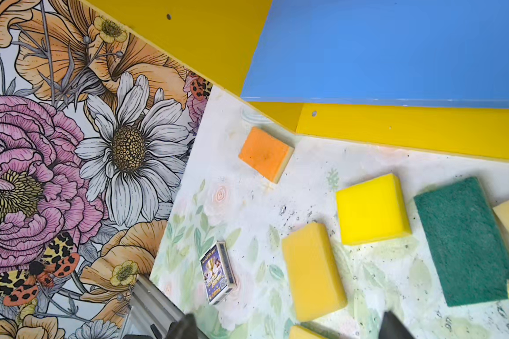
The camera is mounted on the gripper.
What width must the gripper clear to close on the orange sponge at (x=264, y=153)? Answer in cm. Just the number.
6.6
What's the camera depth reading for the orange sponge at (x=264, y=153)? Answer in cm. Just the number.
55.0
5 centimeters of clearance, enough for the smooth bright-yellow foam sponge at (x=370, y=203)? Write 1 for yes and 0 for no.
0
